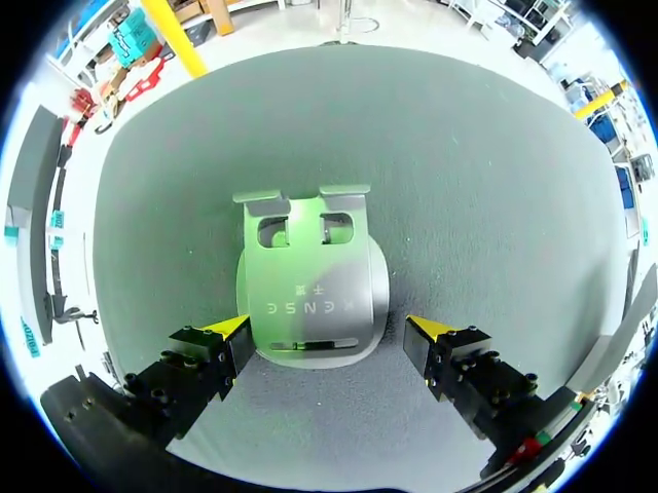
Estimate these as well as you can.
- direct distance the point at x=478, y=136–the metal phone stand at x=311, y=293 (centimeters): 16.4
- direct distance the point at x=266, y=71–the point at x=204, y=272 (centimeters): 15.2
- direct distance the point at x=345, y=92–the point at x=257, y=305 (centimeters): 14.2
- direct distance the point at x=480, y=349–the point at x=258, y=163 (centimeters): 14.2
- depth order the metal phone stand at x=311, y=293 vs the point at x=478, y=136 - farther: point at x=478, y=136
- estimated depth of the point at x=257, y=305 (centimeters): 9.4
